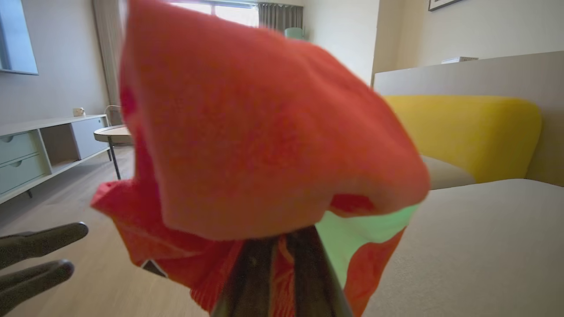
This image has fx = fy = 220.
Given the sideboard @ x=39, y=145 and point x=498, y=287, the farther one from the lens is the sideboard @ x=39, y=145.
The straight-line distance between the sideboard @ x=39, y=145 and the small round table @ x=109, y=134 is 2.0 feet.
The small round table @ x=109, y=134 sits 4.1 feet from the camera.
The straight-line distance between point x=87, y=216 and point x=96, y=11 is 9.0 feet.
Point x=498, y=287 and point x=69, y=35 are 11.4 feet apart.
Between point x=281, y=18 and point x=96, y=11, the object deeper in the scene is point x=281, y=18.
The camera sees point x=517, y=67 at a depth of 3.2 feet.
